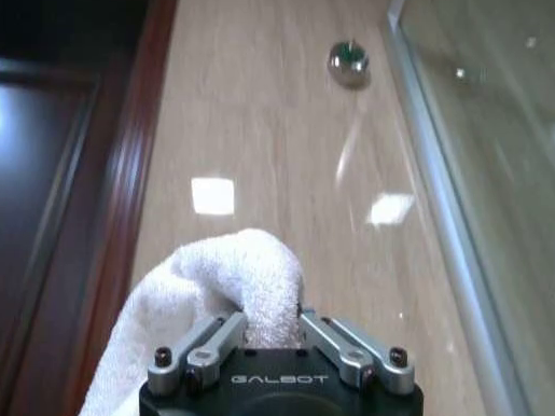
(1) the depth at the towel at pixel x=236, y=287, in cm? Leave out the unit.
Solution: 19.3
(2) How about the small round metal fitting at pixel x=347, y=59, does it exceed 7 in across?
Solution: No.
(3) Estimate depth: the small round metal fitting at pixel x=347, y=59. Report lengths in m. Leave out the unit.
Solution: 0.752
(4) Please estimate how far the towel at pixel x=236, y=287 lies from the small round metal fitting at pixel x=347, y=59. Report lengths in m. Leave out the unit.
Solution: 0.648
